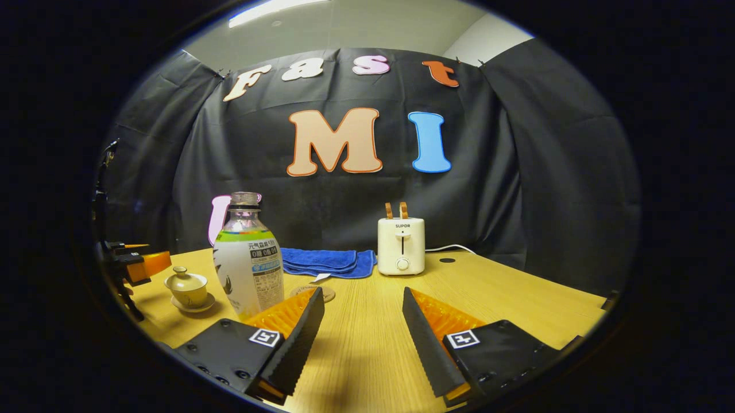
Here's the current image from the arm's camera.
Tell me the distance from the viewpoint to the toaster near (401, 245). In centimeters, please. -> It's about 45.8 cm away.
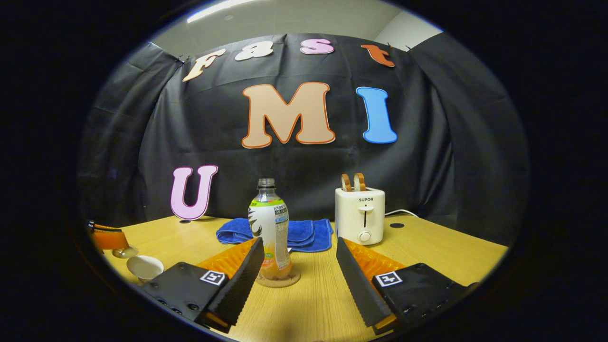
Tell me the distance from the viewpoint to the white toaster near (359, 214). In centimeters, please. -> It's about 35.2 cm away.
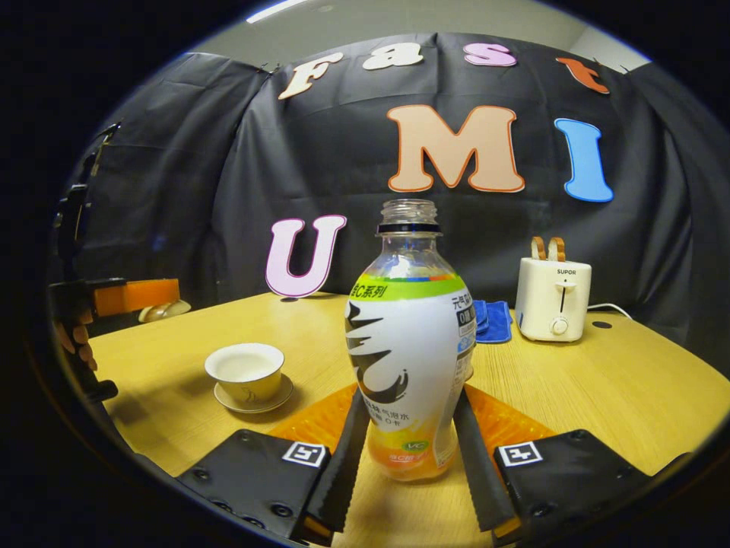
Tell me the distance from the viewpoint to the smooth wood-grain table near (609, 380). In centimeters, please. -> It's about 17.7 cm away.
